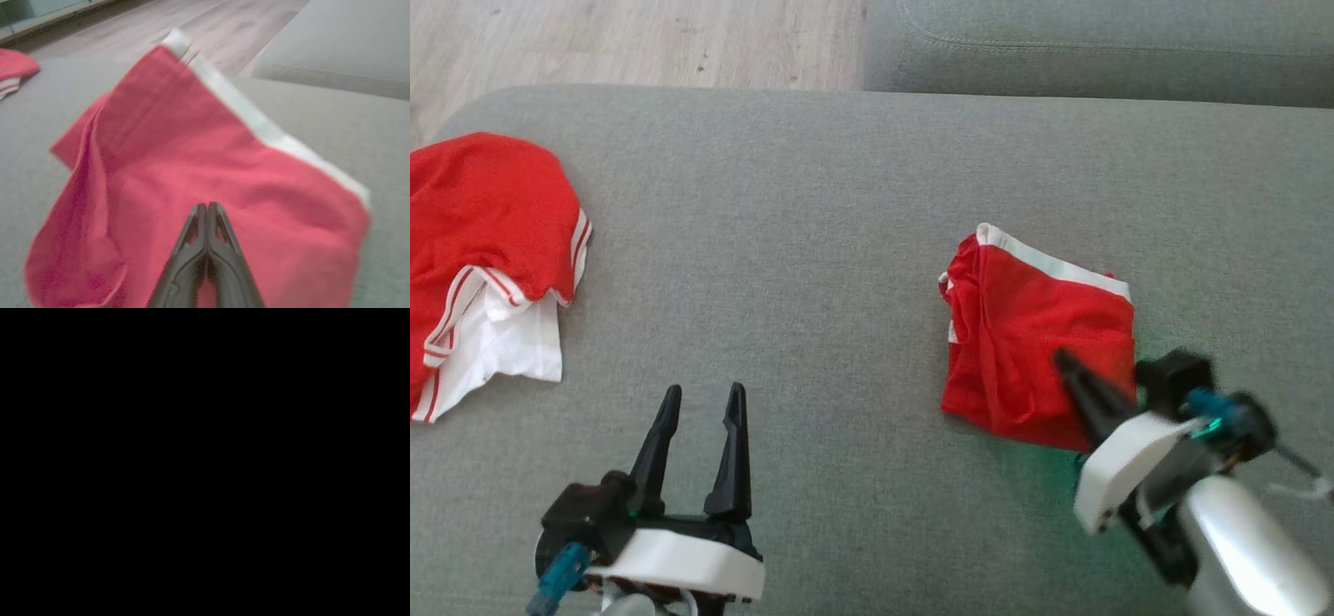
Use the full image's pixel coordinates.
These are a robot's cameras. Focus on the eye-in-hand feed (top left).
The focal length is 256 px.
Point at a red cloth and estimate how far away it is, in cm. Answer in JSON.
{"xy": [204, 149], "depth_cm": 14.3}
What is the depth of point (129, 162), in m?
0.14
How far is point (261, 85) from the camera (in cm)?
32.5
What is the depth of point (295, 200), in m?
0.13
